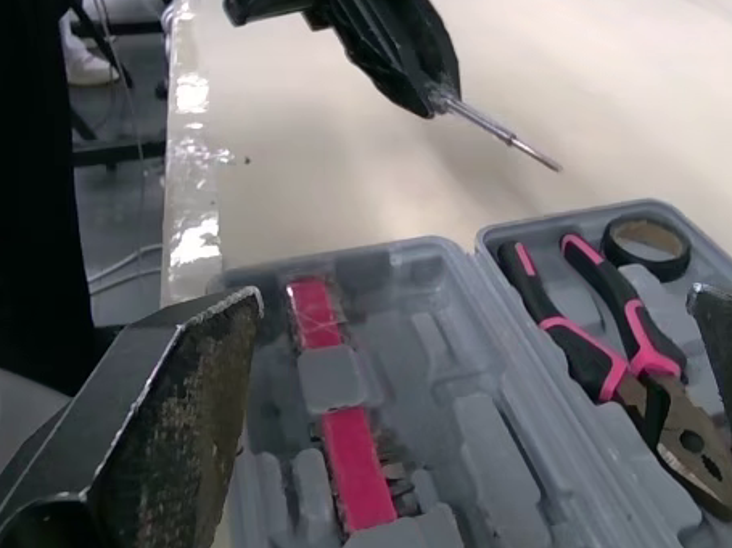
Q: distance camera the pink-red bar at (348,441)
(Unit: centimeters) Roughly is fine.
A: around 22cm
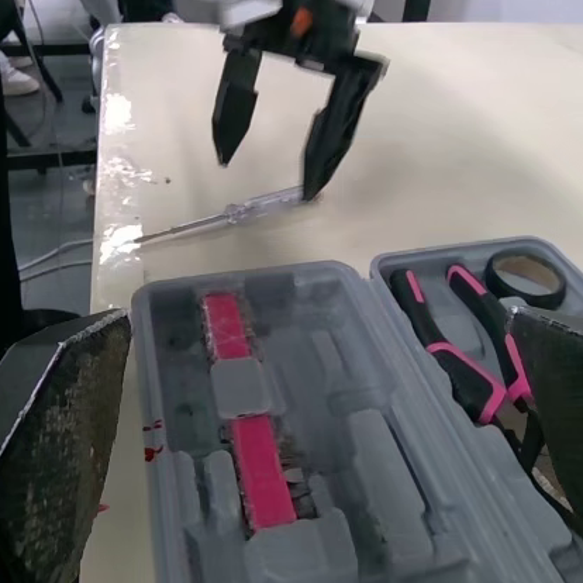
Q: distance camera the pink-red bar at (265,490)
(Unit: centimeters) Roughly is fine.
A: around 20cm
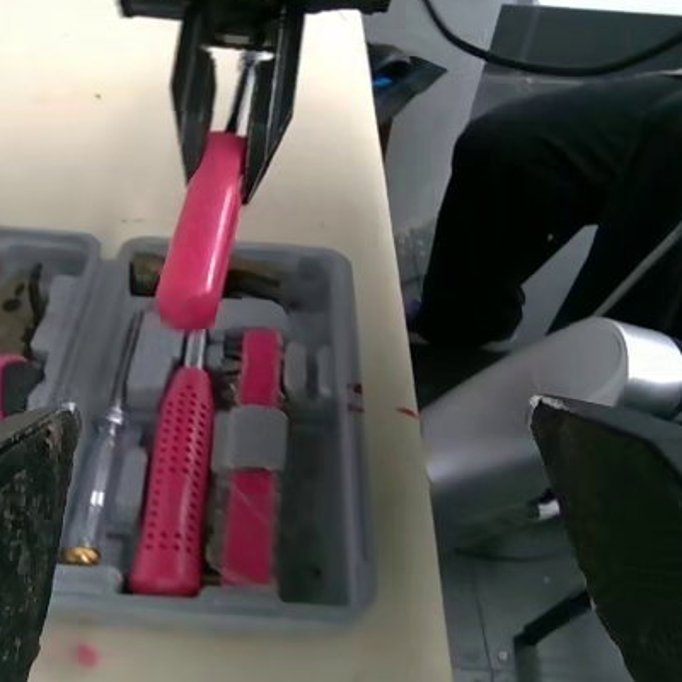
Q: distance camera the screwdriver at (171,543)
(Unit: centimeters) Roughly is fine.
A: around 23cm
